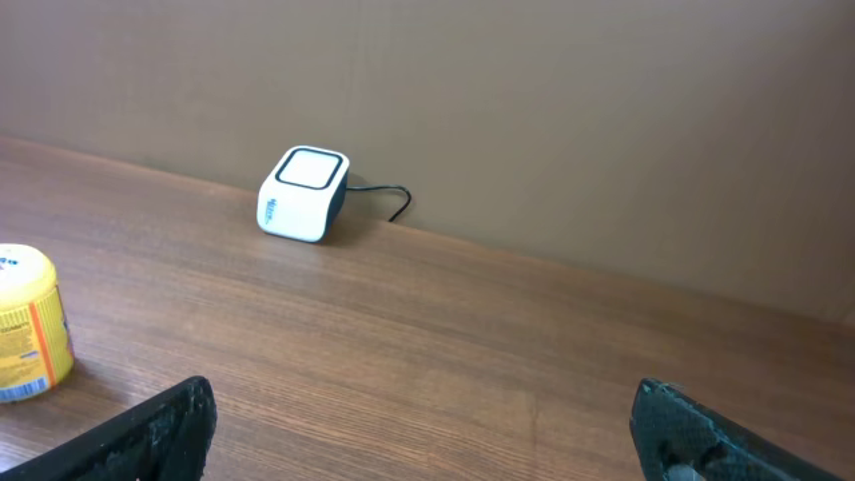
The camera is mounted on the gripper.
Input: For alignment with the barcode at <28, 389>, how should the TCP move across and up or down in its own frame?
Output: left: 25.7 cm; down: 13.3 cm
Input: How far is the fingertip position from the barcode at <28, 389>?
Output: 32.1 cm
